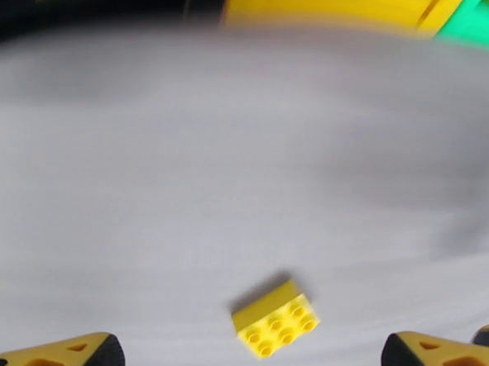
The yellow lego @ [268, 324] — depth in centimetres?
Its depth is about 20.4 cm.
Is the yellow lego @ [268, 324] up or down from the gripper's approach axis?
Go down.
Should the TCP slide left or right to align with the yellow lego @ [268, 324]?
The answer is right.
